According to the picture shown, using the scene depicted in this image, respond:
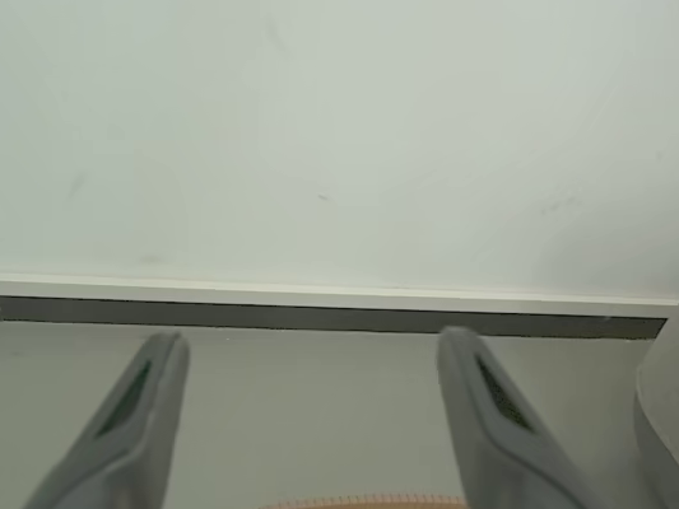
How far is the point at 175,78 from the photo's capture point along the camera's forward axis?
63.6 cm

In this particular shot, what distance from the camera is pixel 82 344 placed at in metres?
0.749

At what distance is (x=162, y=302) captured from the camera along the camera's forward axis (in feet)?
2.563

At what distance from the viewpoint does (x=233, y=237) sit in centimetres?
75.2

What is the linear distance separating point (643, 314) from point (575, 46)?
0.432 metres

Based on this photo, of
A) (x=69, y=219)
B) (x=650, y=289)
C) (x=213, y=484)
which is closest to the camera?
(x=213, y=484)

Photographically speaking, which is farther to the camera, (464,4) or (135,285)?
(135,285)

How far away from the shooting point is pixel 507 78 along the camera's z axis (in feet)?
2.276

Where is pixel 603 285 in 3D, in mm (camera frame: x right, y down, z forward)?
(368, 45, 888)

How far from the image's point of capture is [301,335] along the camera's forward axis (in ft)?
2.741

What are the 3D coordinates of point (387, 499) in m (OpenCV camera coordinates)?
(0.037, 0.186, 0.460)

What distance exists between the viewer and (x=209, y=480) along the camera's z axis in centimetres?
62.0

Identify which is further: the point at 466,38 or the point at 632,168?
the point at 632,168

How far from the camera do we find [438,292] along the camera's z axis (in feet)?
2.775

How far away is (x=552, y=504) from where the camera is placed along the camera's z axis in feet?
0.238

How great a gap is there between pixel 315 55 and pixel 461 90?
6.50 inches

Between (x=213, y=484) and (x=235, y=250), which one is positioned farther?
(x=235, y=250)

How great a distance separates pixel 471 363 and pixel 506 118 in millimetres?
667

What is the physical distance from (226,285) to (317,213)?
0.497 feet

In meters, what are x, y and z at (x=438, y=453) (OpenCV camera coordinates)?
(0.114, 0.228, 0.704)

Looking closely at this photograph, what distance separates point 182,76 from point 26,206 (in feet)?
0.779

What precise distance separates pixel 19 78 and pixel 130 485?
643 mm

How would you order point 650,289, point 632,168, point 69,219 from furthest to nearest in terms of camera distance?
point 650,289 → point 632,168 → point 69,219
